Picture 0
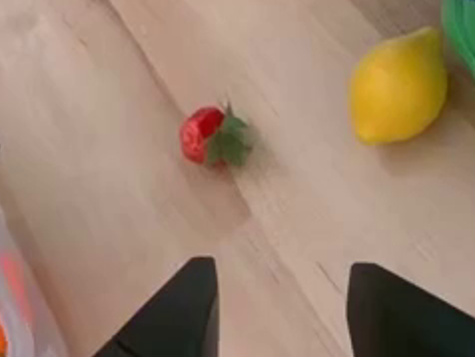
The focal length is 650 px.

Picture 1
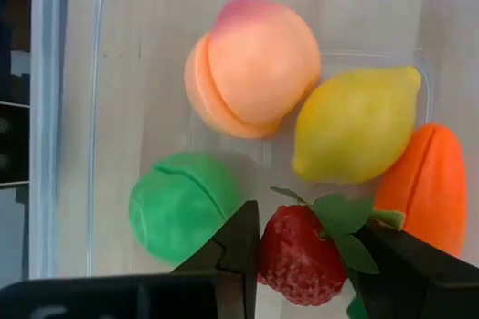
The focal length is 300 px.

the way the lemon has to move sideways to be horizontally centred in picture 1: left.
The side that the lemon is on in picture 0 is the right.
